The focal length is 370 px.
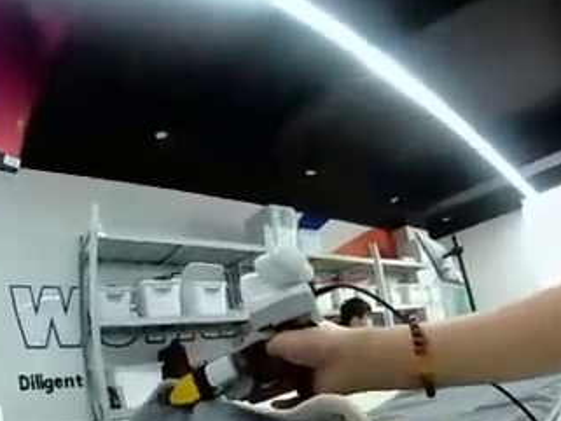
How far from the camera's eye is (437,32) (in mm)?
2240

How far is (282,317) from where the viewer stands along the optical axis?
32.6 centimetres

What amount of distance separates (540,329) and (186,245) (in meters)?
2.666

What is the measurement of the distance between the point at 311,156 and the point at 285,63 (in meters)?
1.239

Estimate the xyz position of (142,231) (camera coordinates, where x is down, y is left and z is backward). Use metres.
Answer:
(0.142, 1.238, -3.137)

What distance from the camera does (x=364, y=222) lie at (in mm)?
5134

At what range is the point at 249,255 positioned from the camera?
3.213 meters

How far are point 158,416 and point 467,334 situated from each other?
0.959 ft

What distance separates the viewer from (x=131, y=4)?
70.43 inches

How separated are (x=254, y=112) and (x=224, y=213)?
130.3cm

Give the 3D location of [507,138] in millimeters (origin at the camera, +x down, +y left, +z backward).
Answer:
(-923, -2514, -3608)

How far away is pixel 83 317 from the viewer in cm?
246.5

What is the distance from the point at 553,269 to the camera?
4.404 metres

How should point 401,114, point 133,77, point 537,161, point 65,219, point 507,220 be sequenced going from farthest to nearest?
point 507,220
point 537,161
point 401,114
point 65,219
point 133,77

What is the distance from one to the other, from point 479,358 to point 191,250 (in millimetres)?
2757

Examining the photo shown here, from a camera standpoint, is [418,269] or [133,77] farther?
[418,269]

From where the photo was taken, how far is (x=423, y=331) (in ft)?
0.823

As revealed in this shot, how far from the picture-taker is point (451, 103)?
3000 millimetres

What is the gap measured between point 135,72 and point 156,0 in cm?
57.5

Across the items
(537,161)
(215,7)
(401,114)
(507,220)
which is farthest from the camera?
(507,220)

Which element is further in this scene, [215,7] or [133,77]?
[133,77]

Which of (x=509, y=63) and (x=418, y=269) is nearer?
(x=509, y=63)

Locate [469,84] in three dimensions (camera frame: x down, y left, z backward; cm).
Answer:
(-115.0, -153.3, -276.2)
